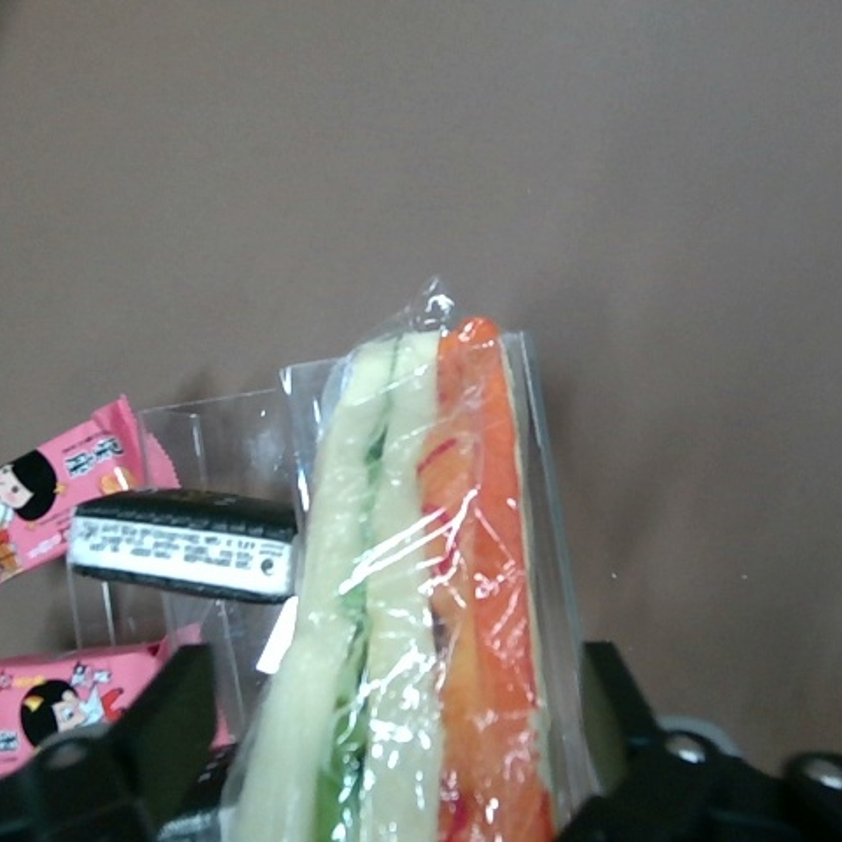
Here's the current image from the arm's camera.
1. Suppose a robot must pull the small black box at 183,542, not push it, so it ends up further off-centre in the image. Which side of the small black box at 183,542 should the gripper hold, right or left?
Left
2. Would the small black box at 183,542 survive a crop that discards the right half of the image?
Yes
